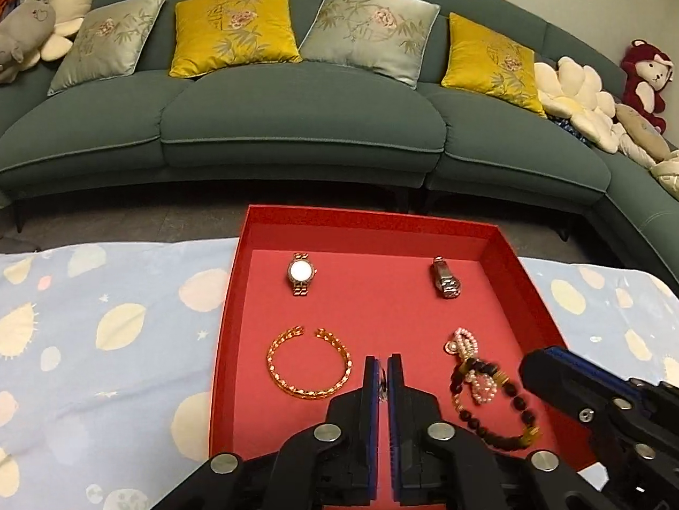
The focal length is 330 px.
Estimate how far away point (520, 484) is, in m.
0.063
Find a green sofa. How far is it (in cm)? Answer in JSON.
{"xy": [300, 118], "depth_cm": 65.9}
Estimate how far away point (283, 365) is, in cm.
21.8
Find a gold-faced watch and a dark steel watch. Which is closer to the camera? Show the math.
Gold-faced watch: at (300, 274), depth ≈ 25.9 cm
Dark steel watch: at (445, 279), depth ≈ 29.3 cm
Depths: 25.9 < 29.3
Closer to the camera: gold-faced watch
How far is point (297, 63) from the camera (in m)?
0.841
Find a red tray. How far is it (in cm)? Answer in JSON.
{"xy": [231, 300], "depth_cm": 19.6}
